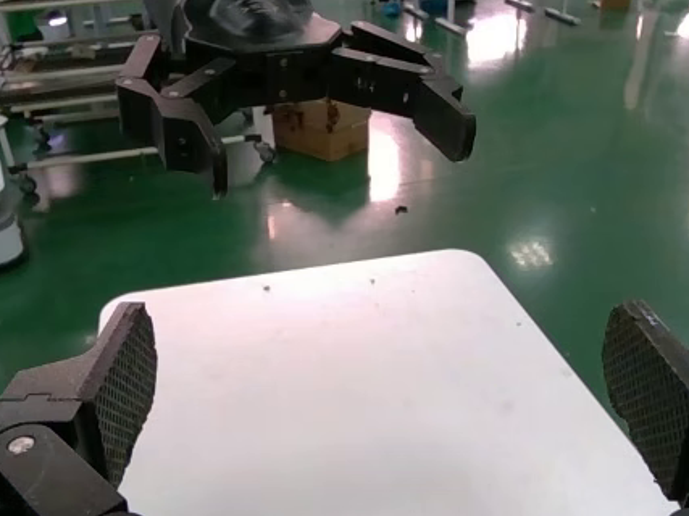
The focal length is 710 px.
What is the depth value of pixel (183, 23)?
A: 0.3 m B: 0.5 m

A

Camera-to-pixel (602, 147) range?
A: 5.5 m B: 1.0 m C: 1.7 m D: 3.1 m

D

What's nearer the camera in this picture, pixel (128, 263) or pixel (533, 345)?
A: pixel (128, 263) B: pixel (533, 345)

B

Now determine: pixel (509, 170) or pixel (542, 473), which is farther from the camera?
A: pixel (509, 170) B: pixel (542, 473)

A

Compute the depth of pixel (657, 23) in camera coordinates.
A: 1.4 m B: 2.6 m C: 4.8 m

C

How far from pixel (128, 263) is pixel (542, 473)?
A: 6.6 m B: 3.6 m C: 1.9 m D: 1.1 m

C

So how far is pixel (183, 23) from pixel (657, 23)?
A: 3.4 m B: 5.2 m

B

